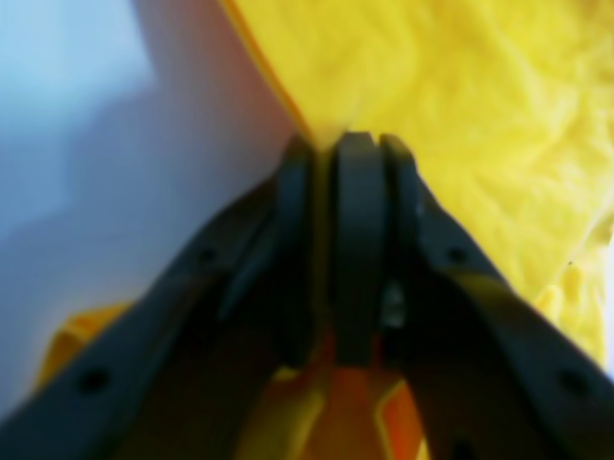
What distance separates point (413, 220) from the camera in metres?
0.094

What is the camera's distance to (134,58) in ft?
0.362

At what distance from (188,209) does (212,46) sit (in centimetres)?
3.7

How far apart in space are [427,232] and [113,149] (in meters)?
0.063

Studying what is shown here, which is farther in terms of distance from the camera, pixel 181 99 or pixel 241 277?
pixel 181 99

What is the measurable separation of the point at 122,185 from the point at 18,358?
36 millimetres

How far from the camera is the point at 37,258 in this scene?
0.101m

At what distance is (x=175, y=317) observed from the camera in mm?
73

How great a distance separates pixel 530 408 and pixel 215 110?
8.9 cm

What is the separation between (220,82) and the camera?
0.123 meters

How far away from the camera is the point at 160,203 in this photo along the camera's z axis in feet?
0.375

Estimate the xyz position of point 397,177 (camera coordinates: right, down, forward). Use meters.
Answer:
(0.017, -0.010, 0.098)

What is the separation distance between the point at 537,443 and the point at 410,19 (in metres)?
0.117

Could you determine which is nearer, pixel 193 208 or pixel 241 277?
pixel 241 277

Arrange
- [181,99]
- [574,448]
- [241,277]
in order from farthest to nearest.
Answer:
1. [181,99]
2. [241,277]
3. [574,448]

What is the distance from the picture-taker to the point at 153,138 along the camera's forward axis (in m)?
0.113

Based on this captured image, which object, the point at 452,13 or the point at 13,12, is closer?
the point at 13,12

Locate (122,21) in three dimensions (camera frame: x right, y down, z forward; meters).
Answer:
(-0.036, -0.041, 0.108)

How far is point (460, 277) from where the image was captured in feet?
0.267

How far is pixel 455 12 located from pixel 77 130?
0.105 meters

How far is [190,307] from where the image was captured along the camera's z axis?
7.5 centimetres

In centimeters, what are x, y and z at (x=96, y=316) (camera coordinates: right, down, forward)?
(-3.9, 1.6, 10.7)

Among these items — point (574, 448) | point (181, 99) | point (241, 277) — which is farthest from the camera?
point (181, 99)
